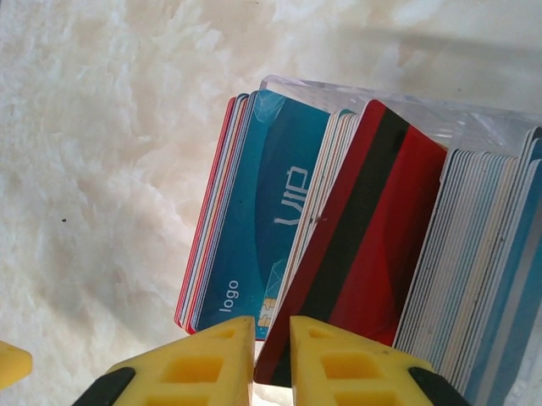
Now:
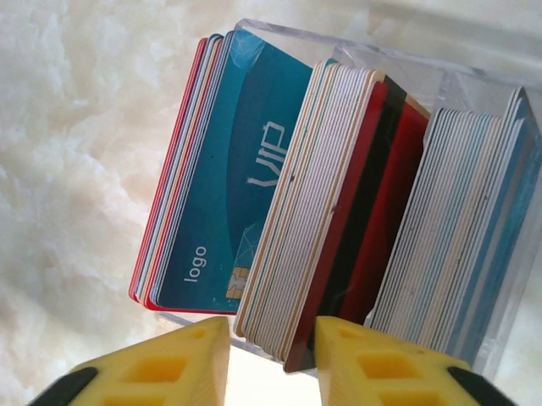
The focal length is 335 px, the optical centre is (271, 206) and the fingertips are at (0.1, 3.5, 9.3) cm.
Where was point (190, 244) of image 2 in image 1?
[223, 278]
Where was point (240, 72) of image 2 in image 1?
[263, 126]
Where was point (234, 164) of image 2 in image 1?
[261, 207]
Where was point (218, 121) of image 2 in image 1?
[245, 170]
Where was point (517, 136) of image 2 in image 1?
[533, 177]
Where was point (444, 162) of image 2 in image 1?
[459, 203]
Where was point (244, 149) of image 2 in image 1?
[270, 193]
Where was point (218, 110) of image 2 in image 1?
[244, 161]
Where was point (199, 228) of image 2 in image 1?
[231, 264]
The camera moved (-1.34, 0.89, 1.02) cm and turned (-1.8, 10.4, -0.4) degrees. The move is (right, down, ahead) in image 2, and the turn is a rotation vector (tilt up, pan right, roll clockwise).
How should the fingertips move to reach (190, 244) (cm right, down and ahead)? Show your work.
Match in image 1: (223, 278)
Lens distortion: small
Corrected for the turn = (223, 278) rotated by (1.8, -10.4, 0.4) degrees = (159, 269)
Disparity in x = 159 - 190 = -31 px
Pixels from centre = 159 - 271 = -112 px
Depth = (focal length · move right - pixels from centre · move ahead) / disparity = (335 · (-1.34) - (-112) · 1.02) / (-31) = (-448.9 - (-114.24)) / (-31) = -334.66 / (-31) = 10.8 cm
Right of the camera = (x - centre x) · depth / focal length = (190 - 271) · 10.8 / 335 = -2.6 cm
Down from the camera = (y - centre y) · depth / focal length = (244 - 206) · 10.8 / 335 = 1.2 cm
Offset = (right, down, depth) - fingertips = (-2.6, 1.2, 10.8) - (0.1, 3.5, 9.3) = (-2.7, -2.3, 1.5) cm
Would closing now pinch that exact spot? no
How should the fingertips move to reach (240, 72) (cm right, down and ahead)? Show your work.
Match in image 1: (263, 126)
Lens distortion: small
Corrected for the turn = (263, 126) rotated by (1.8, -10.4, 0.4) degrees = (202, 113)
Disparity in y = 113 - 72 = 41 px
Pixels from centre = 113 - 206 = -93 px
Depth = (focal length · move down - pixels from centre · move ahead) / disparity = (335 · 0.89 - (-93) · 1.02) / 41 = (298.15 - (-94.86)) / 41 = 393.01 / 41 = 9.6 cm
Right of the camera = (x - centre x) · depth / focal length = (240 - 271) · 9.6 / 335 = -0.9 cm
Down from the camera = (y - centre y) · depth / focal length = (72 - 206) · 9.6 / 335 = -3.8 cm
Offset = (right, down, depth) - fingertips = (-0.9, -3.8, 9.6) - (0.1, 3.5, 9.3) = (-1.0, -7.3, 0.3) cm
Would closing now pinch that exact spot? no
